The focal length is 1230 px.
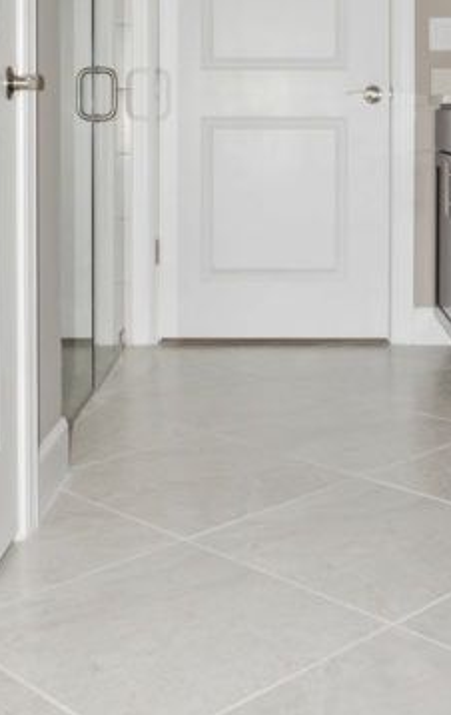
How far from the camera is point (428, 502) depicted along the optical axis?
99.3 inches

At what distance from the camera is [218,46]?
172 inches

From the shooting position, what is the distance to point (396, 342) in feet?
14.5

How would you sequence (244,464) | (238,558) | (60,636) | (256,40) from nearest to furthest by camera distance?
1. (60,636)
2. (238,558)
3. (244,464)
4. (256,40)

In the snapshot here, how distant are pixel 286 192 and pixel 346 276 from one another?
37 cm

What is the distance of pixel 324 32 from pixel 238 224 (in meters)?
0.75

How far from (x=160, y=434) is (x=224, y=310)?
1.43 m

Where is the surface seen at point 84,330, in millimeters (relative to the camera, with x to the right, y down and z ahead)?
(-378, -73, 3320)

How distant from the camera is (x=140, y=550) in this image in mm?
2254

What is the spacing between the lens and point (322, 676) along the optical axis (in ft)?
5.65

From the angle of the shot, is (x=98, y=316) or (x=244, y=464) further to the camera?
(x=98, y=316)

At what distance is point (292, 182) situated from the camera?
14.5 ft

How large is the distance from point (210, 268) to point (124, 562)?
2395 millimetres

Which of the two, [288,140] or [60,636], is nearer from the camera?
[60,636]

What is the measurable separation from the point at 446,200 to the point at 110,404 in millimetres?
1331

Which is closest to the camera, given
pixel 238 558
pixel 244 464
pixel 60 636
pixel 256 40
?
pixel 60 636

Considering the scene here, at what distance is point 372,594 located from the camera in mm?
2027

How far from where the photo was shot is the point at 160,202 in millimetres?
4442

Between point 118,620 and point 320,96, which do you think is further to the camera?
point 320,96

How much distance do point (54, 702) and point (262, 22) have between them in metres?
3.19

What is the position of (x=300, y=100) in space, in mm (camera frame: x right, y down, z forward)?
(268, -920, 4382)

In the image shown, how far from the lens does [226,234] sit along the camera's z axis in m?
4.47

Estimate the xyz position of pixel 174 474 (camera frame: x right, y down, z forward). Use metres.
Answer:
(-0.11, 0.26, 2.75)
